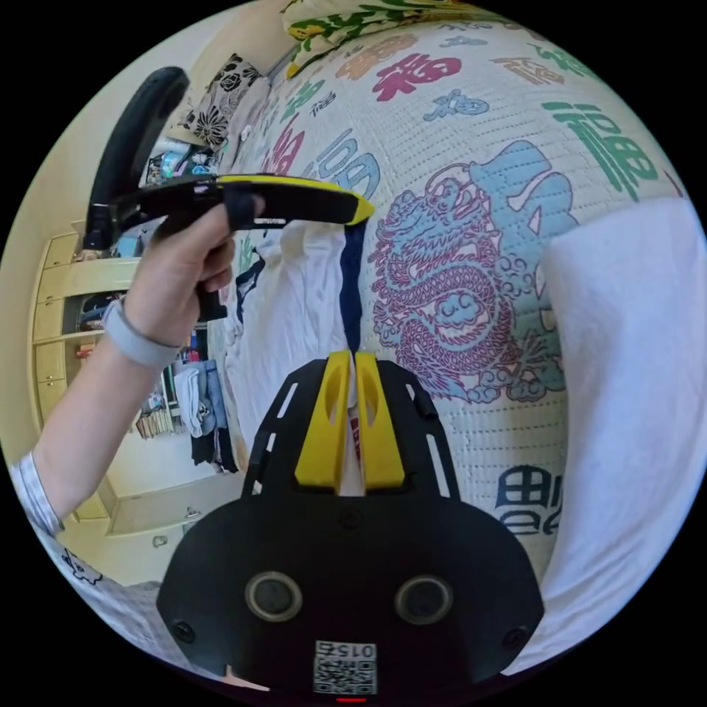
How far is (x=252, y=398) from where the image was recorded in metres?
0.376

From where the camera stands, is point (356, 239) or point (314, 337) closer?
point (356, 239)

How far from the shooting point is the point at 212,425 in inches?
24.90

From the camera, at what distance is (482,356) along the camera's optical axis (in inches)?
4.13

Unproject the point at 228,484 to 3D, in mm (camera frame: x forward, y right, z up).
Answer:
(1994, -1564, -1553)

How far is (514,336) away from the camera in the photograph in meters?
0.091

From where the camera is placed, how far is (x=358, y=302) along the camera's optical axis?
161 millimetres

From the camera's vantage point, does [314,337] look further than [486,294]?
Yes

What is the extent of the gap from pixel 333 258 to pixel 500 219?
0.137 m

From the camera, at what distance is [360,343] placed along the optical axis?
6.48 inches

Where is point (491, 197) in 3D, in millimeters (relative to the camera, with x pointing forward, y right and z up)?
(84, 81, 96)

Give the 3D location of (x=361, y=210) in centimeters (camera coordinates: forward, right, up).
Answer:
(13.6, 0.4, 11.4)

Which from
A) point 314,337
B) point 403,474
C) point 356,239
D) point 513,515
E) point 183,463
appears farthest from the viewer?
point 183,463

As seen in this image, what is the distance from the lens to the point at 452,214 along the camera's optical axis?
0.103 metres

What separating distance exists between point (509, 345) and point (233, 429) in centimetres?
76.2

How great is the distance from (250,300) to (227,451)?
69.0 centimetres

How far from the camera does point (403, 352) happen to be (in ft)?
0.457

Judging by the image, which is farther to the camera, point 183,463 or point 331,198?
point 183,463

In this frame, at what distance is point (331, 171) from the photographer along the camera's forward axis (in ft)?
0.551

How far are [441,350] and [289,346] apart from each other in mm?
183

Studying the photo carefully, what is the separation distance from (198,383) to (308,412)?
73.8 cm

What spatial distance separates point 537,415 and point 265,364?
12.90 inches

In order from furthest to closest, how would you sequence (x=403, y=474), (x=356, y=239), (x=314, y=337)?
(x=314, y=337) → (x=356, y=239) → (x=403, y=474)
